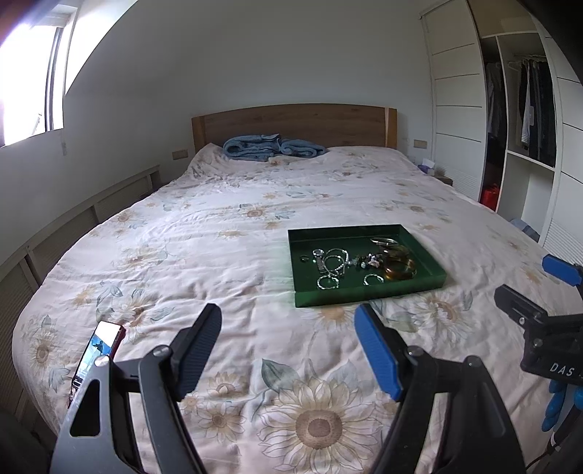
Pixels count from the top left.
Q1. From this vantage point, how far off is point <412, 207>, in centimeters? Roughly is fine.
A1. 72 cm.

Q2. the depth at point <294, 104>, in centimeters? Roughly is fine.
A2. 164 cm.

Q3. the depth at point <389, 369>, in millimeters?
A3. 72 mm.

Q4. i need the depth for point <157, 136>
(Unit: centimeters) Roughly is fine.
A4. 172 cm.

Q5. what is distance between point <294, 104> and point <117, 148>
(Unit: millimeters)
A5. 1515 mm.

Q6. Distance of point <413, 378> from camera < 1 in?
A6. No.

